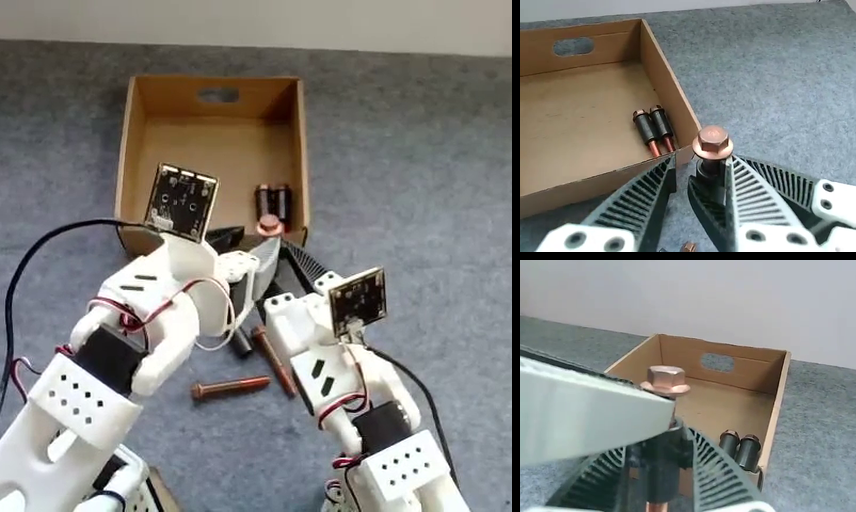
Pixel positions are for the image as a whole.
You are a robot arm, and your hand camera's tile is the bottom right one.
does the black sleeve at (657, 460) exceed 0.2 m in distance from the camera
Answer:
No
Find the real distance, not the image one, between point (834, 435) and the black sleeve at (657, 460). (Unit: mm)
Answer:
The distance is about 252 mm.
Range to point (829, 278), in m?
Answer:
The camera is 0.355 m from point (829, 278).
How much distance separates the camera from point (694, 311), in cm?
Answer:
Around 45.8 cm.
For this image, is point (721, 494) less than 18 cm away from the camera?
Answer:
Yes
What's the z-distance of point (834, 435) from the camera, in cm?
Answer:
Estimated at 29.4 cm.
